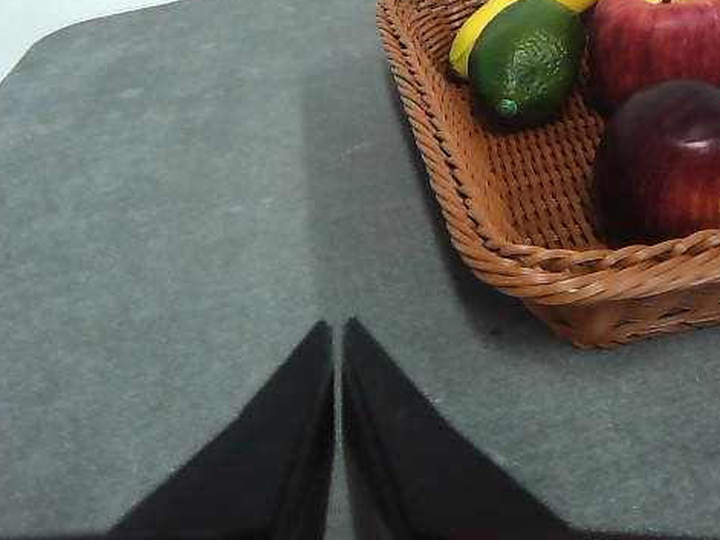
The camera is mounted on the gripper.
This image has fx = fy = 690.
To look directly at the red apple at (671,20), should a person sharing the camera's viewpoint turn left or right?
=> right
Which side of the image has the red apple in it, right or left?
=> right
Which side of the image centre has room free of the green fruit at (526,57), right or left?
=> left
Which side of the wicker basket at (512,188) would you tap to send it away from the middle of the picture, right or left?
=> left
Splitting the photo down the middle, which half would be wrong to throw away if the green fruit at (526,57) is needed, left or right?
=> right
